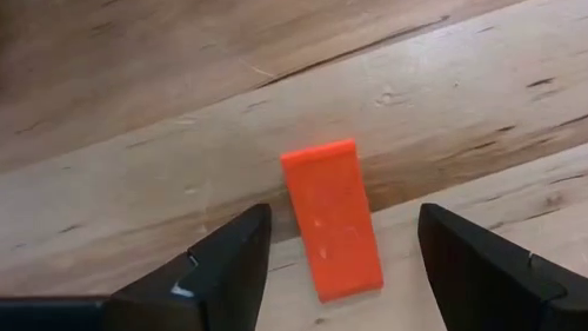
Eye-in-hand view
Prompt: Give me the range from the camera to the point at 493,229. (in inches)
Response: ~4.6 in

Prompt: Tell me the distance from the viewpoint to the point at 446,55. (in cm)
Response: ~10.3 cm

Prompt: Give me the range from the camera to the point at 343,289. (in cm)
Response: ~11.4 cm

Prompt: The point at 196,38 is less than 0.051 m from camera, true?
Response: no

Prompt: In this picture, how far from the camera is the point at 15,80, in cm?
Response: ~10.5 cm

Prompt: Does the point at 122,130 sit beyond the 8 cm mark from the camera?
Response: yes

